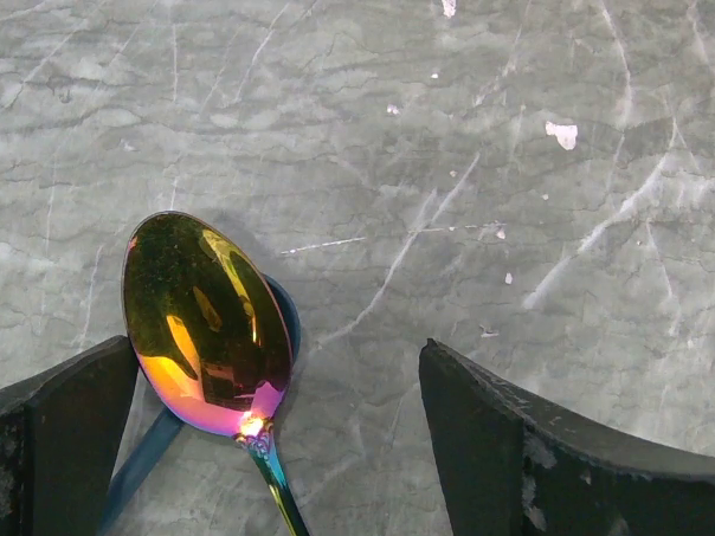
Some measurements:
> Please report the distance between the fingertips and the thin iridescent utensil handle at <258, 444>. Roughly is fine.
0.03 metres.
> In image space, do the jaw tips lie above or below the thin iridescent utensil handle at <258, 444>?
Above.
